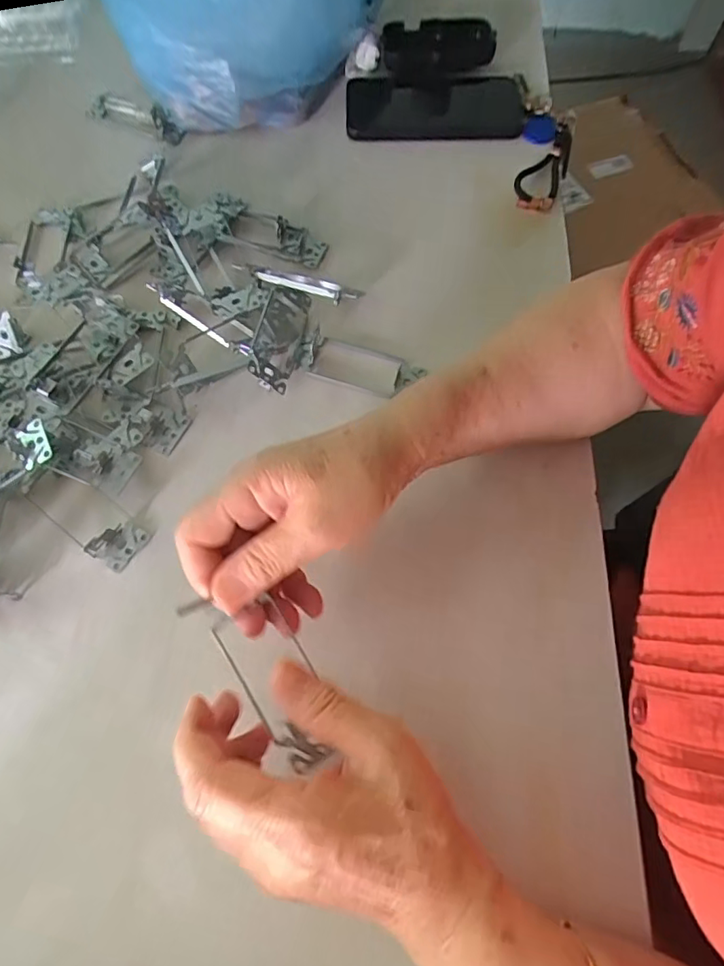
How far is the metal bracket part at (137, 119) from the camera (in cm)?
51.2
